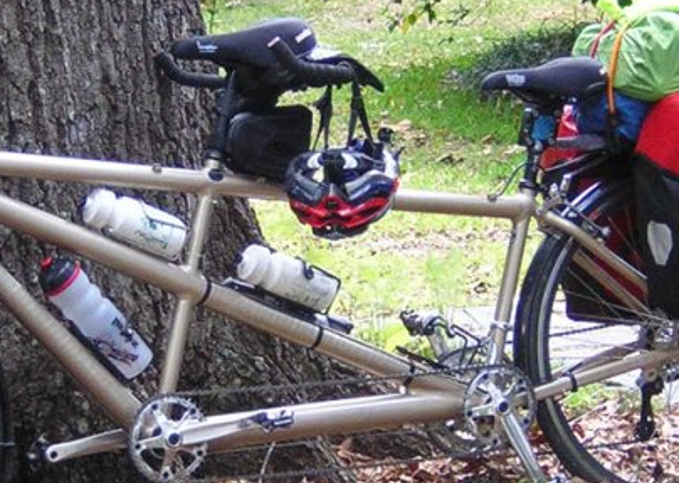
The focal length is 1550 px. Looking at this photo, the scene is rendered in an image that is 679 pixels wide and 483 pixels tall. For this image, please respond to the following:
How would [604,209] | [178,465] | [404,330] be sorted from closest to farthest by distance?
[178,465], [604,209], [404,330]

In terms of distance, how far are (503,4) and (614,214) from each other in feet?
37.9

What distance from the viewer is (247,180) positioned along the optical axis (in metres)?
3.75

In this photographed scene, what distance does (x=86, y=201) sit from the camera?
364cm

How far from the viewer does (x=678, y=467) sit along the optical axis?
466cm

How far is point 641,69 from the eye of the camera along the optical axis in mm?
4054

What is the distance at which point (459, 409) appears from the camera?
410cm

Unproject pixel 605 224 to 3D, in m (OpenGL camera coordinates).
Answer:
(0.73, 0.05, -4.34)

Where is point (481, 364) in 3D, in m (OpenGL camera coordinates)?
(0.37, -0.32, -4.13)

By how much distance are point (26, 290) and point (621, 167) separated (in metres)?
1.72

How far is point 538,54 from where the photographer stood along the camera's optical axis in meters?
12.0

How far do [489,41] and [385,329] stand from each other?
27.3 ft

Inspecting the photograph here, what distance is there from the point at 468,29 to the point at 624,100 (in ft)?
34.3

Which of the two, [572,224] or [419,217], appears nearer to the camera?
[572,224]

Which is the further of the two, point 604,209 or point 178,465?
point 604,209

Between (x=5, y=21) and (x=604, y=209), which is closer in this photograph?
(x=5, y=21)

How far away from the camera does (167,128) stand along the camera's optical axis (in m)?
3.95

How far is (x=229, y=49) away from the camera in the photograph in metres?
3.64

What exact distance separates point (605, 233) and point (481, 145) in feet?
19.2

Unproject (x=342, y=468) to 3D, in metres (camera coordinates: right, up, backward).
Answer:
(0.01, -0.62, -4.29)

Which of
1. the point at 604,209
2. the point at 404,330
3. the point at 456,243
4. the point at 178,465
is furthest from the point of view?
the point at 456,243

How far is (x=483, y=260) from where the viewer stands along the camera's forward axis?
24.4 feet

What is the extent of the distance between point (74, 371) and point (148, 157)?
63cm
